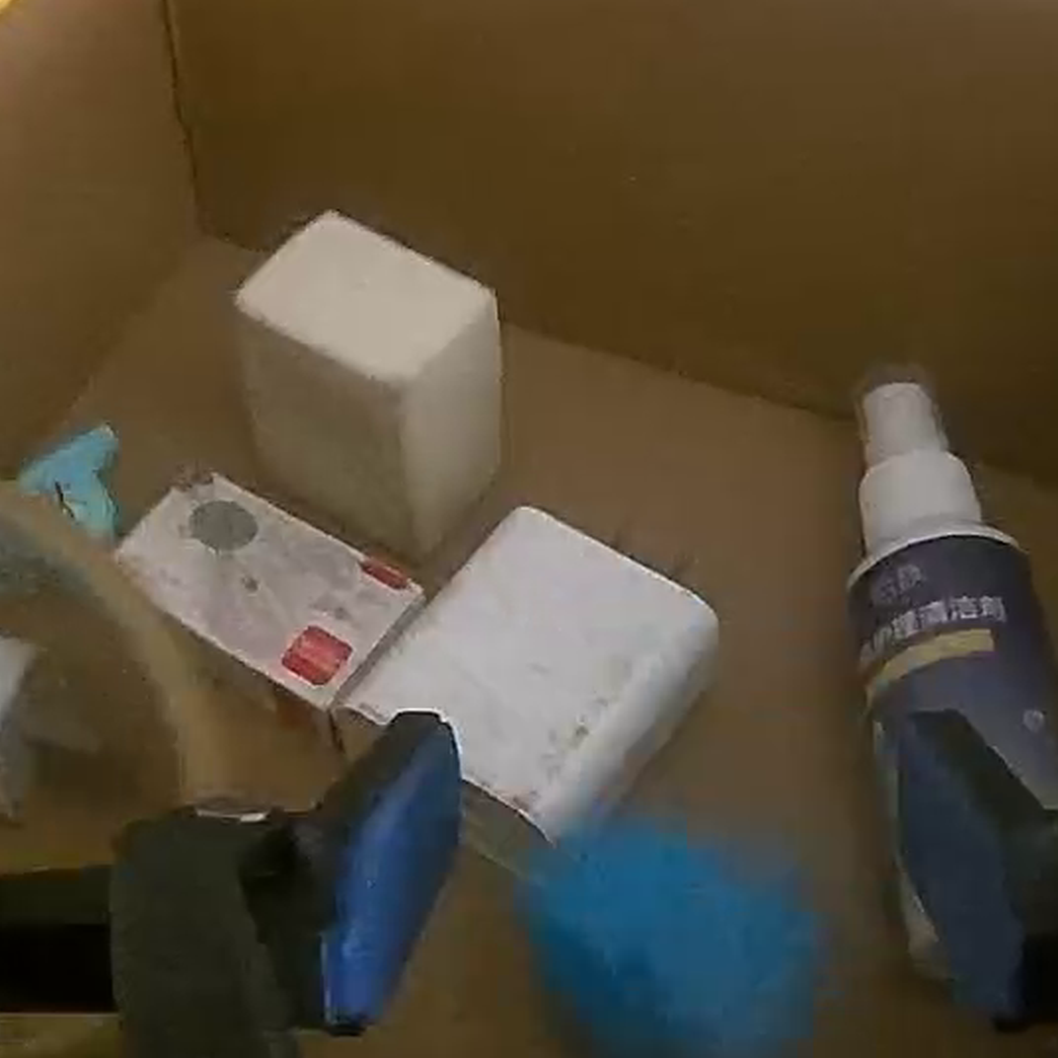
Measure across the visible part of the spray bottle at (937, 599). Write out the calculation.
True size: about 3.2 cm
Edge pixels: (850, 618), (1032, 580)
Size in the image = sqrt((1032 - 850)^2 + (618 - 580)^2) = 186 px
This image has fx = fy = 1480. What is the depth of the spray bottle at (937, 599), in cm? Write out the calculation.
Depth = focal length * true size / size in the image = 1480 * 3.2 / 186 = 25.5 cm
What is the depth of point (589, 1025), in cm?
21.3
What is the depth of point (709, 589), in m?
0.281
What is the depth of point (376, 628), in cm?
25.1
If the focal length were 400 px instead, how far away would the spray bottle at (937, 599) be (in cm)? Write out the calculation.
Depth = focal length * true size / size in the image = 400 * 3.2 / 186 = 6.9 cm
